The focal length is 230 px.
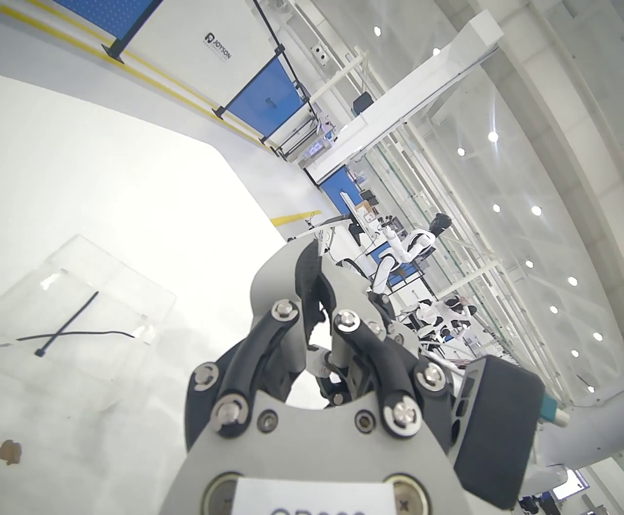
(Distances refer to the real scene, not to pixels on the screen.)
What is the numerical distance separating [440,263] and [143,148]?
19.750ft

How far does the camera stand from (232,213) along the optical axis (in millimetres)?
500

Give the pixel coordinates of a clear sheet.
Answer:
[127,287]

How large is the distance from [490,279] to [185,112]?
629.6cm

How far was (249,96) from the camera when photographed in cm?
293.6

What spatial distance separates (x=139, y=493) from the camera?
0.146m

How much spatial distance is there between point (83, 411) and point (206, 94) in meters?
3.256

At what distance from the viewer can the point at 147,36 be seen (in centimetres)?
167.5

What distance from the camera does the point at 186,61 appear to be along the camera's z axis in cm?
205.4

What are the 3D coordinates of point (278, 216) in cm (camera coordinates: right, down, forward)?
(-44.5, -47.1, 265.1)

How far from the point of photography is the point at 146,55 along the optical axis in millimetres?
1803

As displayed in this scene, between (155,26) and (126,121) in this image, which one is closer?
(126,121)

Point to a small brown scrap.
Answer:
(9, 451)

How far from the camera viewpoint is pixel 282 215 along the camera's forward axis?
2.775 metres

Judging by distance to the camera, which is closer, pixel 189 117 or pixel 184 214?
pixel 184 214

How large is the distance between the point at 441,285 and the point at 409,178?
2641mm

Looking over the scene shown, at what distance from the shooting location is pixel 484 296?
5.265 meters

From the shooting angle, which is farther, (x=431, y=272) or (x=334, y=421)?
(x=431, y=272)

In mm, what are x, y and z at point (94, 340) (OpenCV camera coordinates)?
(-182, 67, 178)
